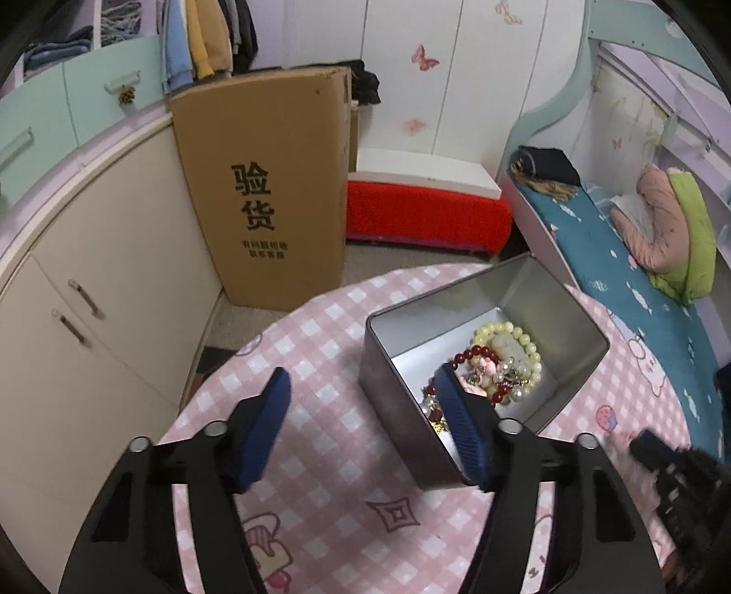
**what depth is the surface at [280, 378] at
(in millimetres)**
102mm

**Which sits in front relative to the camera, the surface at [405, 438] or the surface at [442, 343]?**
the surface at [405, 438]

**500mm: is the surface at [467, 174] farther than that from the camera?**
yes

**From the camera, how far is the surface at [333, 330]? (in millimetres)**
212mm

